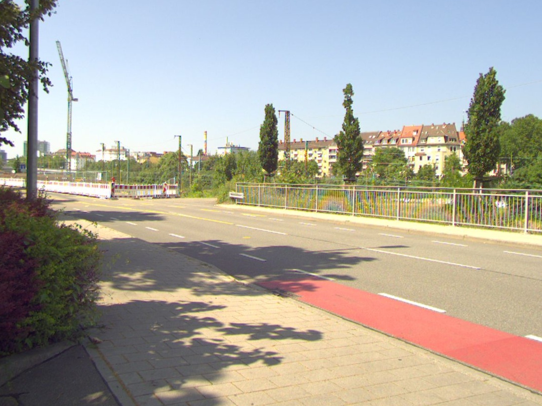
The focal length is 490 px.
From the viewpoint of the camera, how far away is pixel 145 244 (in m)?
9.85

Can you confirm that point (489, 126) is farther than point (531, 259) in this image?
Yes

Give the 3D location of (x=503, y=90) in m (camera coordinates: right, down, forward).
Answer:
(8.29, -3.94, 18.89)

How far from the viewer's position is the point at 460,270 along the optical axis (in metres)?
8.91

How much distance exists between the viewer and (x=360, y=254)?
34.1 feet

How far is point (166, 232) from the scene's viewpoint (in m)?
13.1

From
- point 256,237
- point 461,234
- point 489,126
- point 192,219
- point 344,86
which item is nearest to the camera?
point 256,237

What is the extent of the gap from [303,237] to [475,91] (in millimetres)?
10396

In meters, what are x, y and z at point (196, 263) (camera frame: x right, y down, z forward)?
(-1.24, 0.96, 7.99)

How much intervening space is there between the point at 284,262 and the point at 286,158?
5283 centimetres

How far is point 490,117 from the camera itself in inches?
755

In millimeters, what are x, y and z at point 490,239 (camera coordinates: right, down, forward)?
(5912, 945, 14367)

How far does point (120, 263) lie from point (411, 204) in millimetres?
15874

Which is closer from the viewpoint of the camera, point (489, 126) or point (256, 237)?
point (256, 237)

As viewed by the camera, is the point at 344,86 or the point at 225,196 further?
the point at 225,196

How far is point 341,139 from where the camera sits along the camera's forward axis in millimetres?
25028

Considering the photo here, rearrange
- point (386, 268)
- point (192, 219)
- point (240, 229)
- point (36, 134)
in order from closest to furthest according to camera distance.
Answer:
point (36, 134)
point (386, 268)
point (240, 229)
point (192, 219)

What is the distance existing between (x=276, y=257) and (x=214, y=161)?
4280 cm

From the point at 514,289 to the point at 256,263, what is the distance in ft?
13.0

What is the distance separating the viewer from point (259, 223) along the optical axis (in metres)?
16.5

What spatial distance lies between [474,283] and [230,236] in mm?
6181

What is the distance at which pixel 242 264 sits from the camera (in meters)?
8.76

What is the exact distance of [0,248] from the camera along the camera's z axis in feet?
10.7
